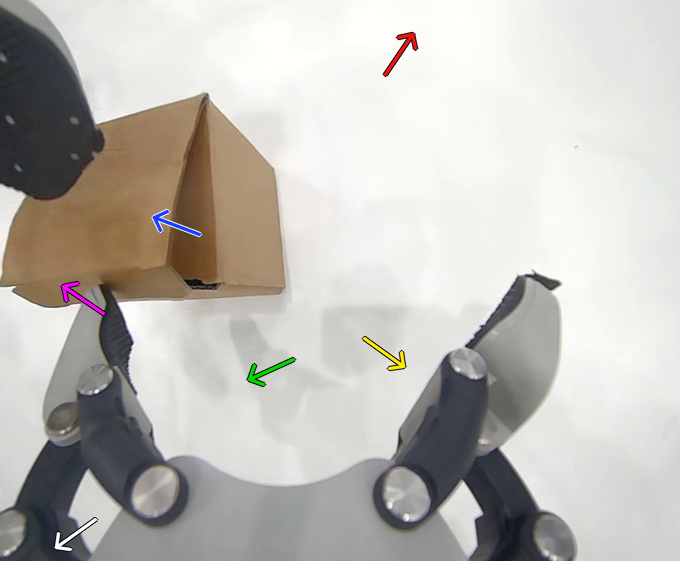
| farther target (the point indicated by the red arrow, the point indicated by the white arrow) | The point indicated by the red arrow |
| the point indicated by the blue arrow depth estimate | 10.8cm |
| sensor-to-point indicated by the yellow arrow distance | 19.6cm |
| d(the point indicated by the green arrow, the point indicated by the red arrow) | 23.7cm |
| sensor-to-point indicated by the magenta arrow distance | 11.5cm |
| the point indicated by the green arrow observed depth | 20.8cm |
